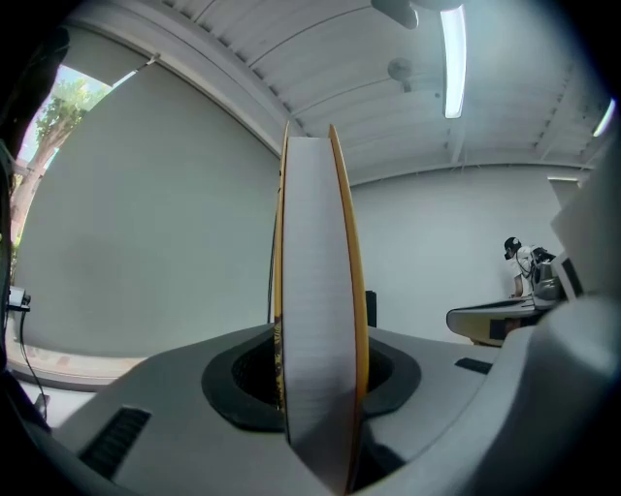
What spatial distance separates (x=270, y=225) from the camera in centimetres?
138.3

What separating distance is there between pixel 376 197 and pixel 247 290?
2.13 meters

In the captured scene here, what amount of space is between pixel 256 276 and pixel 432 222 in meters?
2.20

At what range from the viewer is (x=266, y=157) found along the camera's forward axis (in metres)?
1.38

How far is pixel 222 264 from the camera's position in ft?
3.04

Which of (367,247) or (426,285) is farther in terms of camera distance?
(367,247)

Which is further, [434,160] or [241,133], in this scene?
[434,160]

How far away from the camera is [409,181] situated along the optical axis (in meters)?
1.85

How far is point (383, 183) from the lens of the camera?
81.14 inches

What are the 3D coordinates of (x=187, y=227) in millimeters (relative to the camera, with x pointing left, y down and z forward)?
(742, -136, 736)

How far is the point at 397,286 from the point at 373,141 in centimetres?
192.3

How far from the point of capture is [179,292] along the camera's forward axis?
658 millimetres

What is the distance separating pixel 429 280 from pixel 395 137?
6.153 feet

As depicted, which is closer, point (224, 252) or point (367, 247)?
point (224, 252)

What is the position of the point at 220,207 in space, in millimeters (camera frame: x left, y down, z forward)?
(642, -301, 941)

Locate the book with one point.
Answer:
(317, 290)

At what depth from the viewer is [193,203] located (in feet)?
2.52

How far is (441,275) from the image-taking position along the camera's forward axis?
1.43 metres
